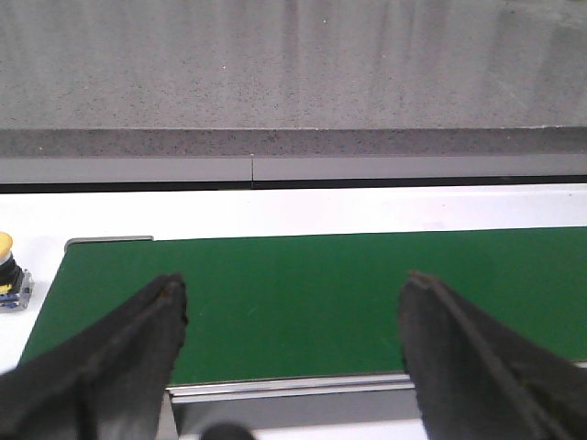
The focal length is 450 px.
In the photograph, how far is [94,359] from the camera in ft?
0.239

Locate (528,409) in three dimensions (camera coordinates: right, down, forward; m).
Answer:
(0.034, 0.031, 0.067)

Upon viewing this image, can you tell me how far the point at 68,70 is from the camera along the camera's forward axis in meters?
0.647

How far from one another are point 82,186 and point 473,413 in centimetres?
59.5

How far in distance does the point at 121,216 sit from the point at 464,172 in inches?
17.95

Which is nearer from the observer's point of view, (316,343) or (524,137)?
(316,343)

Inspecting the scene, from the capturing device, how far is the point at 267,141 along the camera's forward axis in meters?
0.555

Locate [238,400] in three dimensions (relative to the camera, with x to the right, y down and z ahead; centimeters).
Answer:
(-4.3, 15.5, 35.1)

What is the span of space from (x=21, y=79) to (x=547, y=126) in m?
0.699

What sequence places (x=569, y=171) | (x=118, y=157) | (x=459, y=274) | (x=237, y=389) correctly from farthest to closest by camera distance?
(x=569, y=171) > (x=118, y=157) > (x=459, y=274) > (x=237, y=389)

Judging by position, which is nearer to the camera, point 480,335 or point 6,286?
point 480,335

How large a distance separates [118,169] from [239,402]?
347 millimetres

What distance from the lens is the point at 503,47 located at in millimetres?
816

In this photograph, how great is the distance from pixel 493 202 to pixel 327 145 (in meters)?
0.239

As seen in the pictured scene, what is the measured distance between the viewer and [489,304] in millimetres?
381

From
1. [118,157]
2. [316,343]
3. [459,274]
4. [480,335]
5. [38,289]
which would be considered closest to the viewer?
[480,335]

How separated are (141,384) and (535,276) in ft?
1.332

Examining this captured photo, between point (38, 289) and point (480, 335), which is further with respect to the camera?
point (38, 289)

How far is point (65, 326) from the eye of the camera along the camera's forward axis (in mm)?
349

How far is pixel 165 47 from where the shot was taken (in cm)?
73.6

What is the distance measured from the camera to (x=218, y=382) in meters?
0.318

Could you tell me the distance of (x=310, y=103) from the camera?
0.602 meters

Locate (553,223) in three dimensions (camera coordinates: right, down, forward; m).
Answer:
(0.329, 0.030, 0.576)
